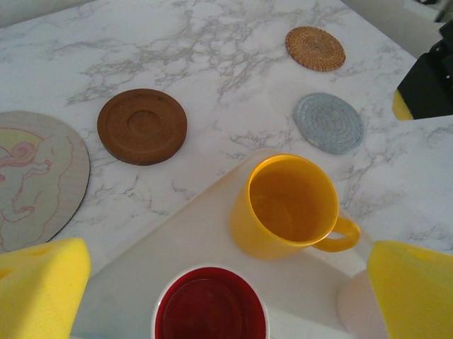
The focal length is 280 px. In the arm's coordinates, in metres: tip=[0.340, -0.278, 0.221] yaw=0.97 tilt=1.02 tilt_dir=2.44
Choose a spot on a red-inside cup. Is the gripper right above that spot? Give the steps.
Red-inside cup: pixel (210, 306)
Spot straight below the gripper: (193, 294)
Gap right in the picture ≈ 0.017 m
Gap up in the picture ≈ -0.010 m
Picture right, in the arm's axes = (cos(yaw), sin(yaw)) = (cos(0.97), sin(0.97)) = (0.565, 0.825)
Picture up, in the arm's axes = (-sin(yaw), cos(yaw)) = (-0.825, 0.565)
Move = gap right × picture right + gap up × picture up = 0.017 × (0.565, 0.825) + (-0.010) × (-0.825, 0.565) = (0.018, 0.008) m
New position = tip + move = (0.340, -0.278) + (0.018, 0.008) = (0.358, -0.270) m
Distance to move = √(0.018² + 0.008²) = 0.01970 m
Lined up (within 0.02 m)? 0.01970 < 0.02, so yes
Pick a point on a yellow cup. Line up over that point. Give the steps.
Yellow cup: pixel (289, 204)
Spot straight below the gripper: (193, 294)
Gap right in the picture ≈ 0.099 m
Gap up in the picture ≈ 0.094 m
Picture right, in the arm's axes = (cos(yaw), sin(yaw)) = (cos(0.97), sin(0.97)) = (0.565, 0.825)
Picture up, in the arm's axes = (-sin(yaw), cos(yaw)) = (-0.825, 0.565)
Move = gap right × picture right + gap up × picture up = 0.099 × (0.565, 0.825) + 0.094 × (-0.825, 0.565) = (-0.022, 0.135) m
New position = tip + move = (0.340, -0.278) + (-0.022, 0.135) = (0.318, -0.143) m
Distance to move = √((-0.022)² + 0.135²) = 0.137 m
Lined up before the move (within 0.02 m)? 0.137 ≥ 0.02, so no
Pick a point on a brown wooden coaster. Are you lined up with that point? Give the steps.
Brown wooden coaster: pixel (142, 125)
Spot straight below the gripper: (193, 294)
Gap right in the picture ≈ -0.078 m
Gap up in the picture ≈ 0.192 m
Picture right, in the arm's axes = (cos(yaw), sin(yaw)) = (cos(0.97), sin(0.97)) = (0.565, 0.825)
Picture up, in the arm's axes = (-sin(yaw), cos(yaw)) = (-0.825, 0.565)
Move = gap right × picture right + gap up × picture up = -0.078 × (0.565, 0.825) + 0.192 × (-0.825, 0.565) = (-0.202, 0.044) m
New position = tip + move = (0.340, -0.278) + (-0.202, 0.044) = (0.138, -0.234) m
Distance to move = √((-0.202)² + 0.044²) = 0.207 m
Lined up (within 0.02 m)? 0.207 ≥ 0.02, so no
